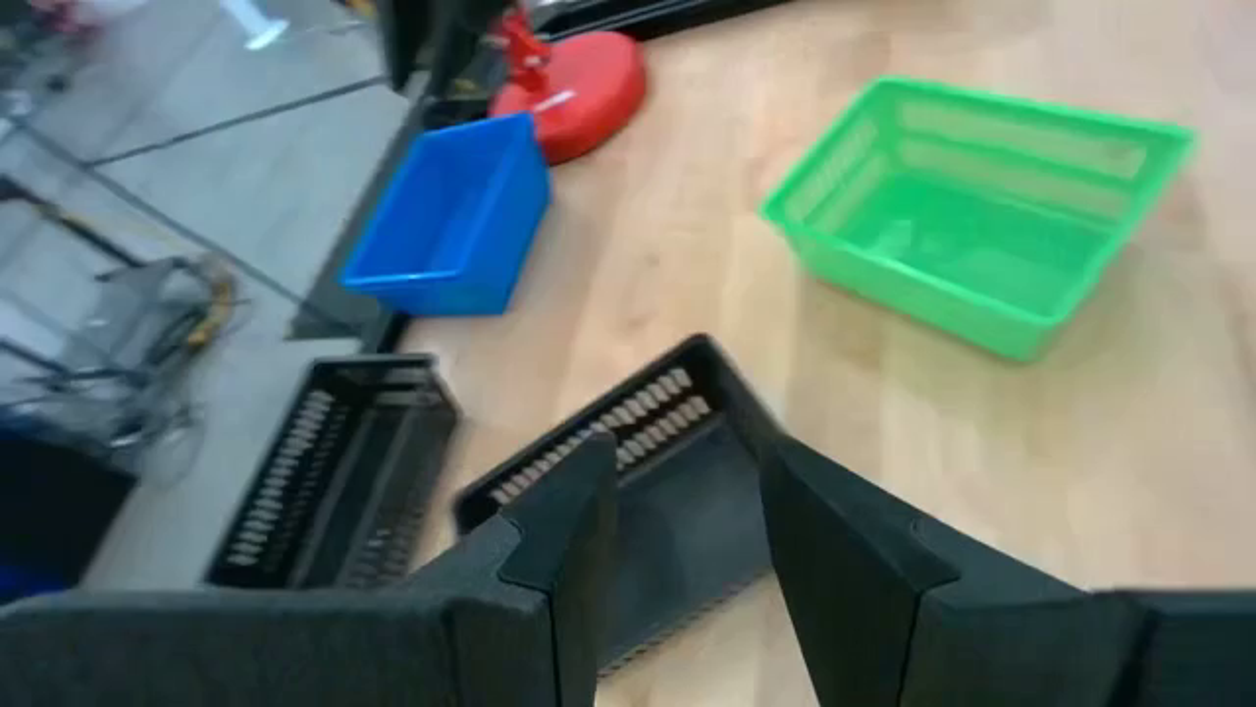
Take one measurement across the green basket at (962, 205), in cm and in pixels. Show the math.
Actual size ≈ 15.1 cm
Edge pixels: (830, 129), (1115, 251)
Apparent size = √((1115 − 830)² + (251 − 129)²) = 310 px
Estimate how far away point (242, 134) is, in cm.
320.0
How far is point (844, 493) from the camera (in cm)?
8.1
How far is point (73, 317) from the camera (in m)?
2.524
